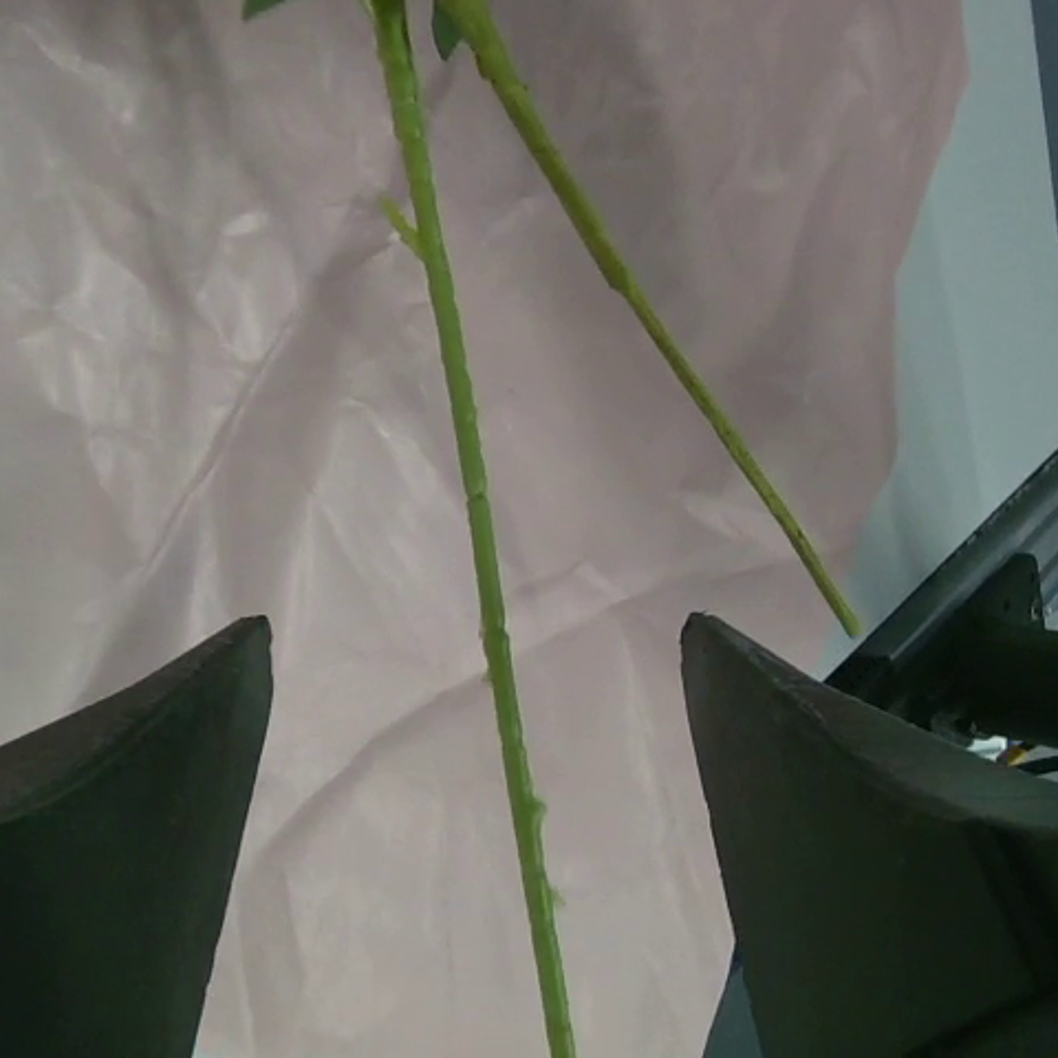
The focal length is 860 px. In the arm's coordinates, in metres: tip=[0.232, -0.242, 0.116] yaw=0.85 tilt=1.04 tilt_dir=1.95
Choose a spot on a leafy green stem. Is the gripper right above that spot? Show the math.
Leafy green stem: at (545, 920)
Spot straight below the gripper: (243, 602)
Offset right in the picture ≈ 0.111 m
Offset up in the picture ≈ -0.118 m
Picture right, in the arm's axes = (cos(yaw), sin(yaw)) = (cos(0.85), sin(0.85)) = (0.660, 0.751)
Picture up, in the arm's axes = (-sin(yaw), cos(yaw)) = (-0.751, 0.660)
Move = offset right × picture right + offset up × picture up = 0.111 × (0.660, 0.751) + (-0.118) × (-0.751, 0.660) = (0.162, 0.005) m
New position = tip + move = (0.232, -0.242) + (0.162, 0.005) = (0.394, -0.237) m
Distance to move = √(0.162² + 0.005²) = 0.162 m
Lined up (within 0.02 m)? 0.162 ≥ 0.02, so no
